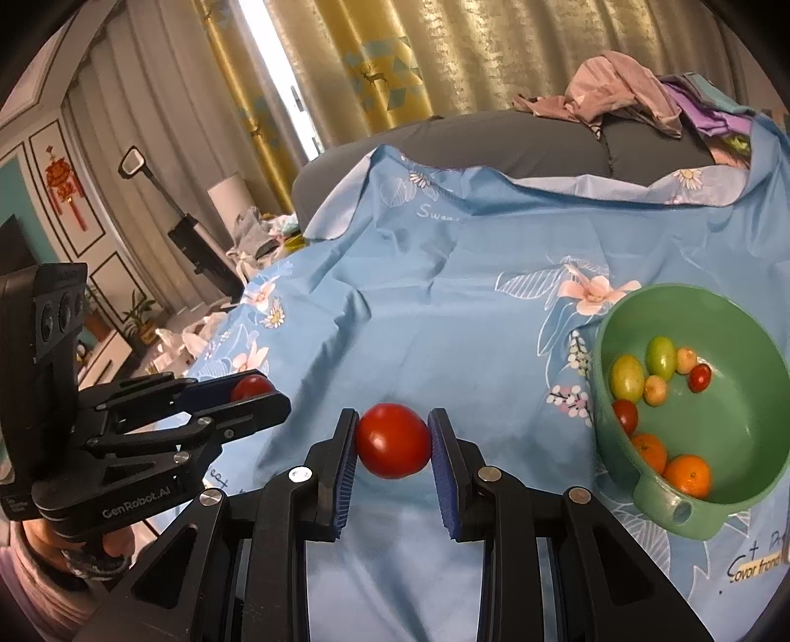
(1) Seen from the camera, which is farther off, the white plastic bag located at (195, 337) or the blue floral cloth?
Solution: the white plastic bag
